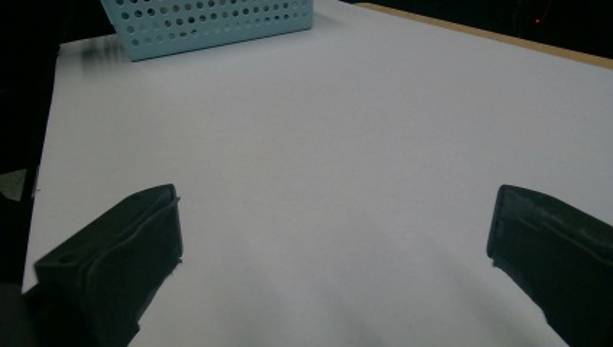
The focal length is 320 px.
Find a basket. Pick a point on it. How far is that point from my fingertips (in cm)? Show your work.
Where the fingertips would meet: pixel (330, 191), depth ≈ 11.2 cm
Basket: pixel (210, 23), depth ≈ 40.8 cm
Ahead = object depth - fingertip depth = 40.8 - 11.2 = 29.6 cm
Right of the fingertips ≈ -13.3 cm
Down from the fingertips ≈ -20.1 cm
Straight-line distance = √(ahead² + right² + down²) = √(29.6² + (-13.3)² + (-20.1)²) = 38.2 cm
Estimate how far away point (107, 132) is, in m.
0.262
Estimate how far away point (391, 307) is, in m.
0.137
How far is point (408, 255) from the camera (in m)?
0.158
